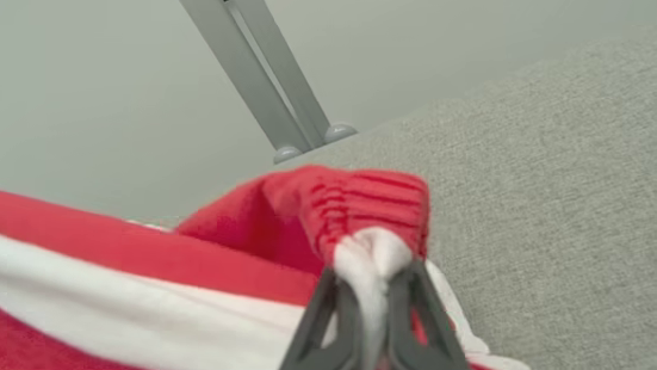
The surface at x=287, y=91 sits 67.7 centimetres from the camera.
The surface at x=611, y=345 and the surface at x=547, y=279 are 3.5 centimetres apart.
As the crow flies, the surface at x=57, y=162 to the surface at x=563, y=28 is 61.0 centimetres.
The camera sees the surface at x=57, y=162 at a depth of 74.6 centimetres.
In the real scene, the surface at x=499, y=60 and the surface at x=565, y=108 are separated by 36.7 centimetres, point to point.
